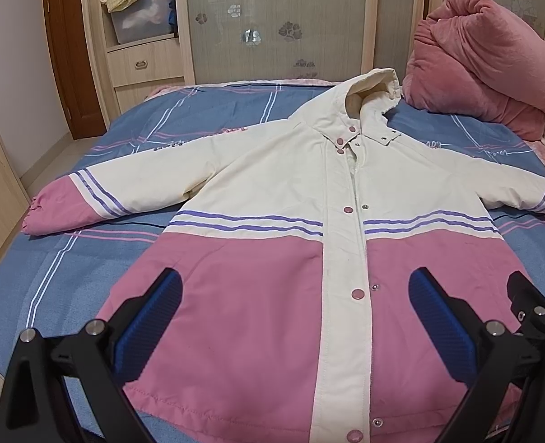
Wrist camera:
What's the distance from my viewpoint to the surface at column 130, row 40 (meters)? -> The surface at column 130, row 40 sits about 1.052 meters away.
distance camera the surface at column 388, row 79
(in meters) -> 0.678 meters or so.
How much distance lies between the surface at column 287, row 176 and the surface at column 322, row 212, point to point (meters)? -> Straight line: 0.109 meters.
